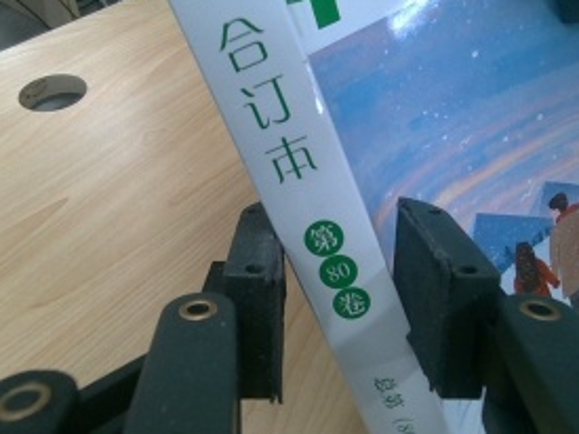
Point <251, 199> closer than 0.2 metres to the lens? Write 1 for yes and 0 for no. 0
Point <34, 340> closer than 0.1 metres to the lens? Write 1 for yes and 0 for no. 0
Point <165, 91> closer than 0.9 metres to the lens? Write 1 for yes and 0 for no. 1
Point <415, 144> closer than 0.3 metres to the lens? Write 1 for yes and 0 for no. 1
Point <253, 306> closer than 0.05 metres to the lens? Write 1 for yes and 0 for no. 0
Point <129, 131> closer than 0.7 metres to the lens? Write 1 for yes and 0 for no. 1
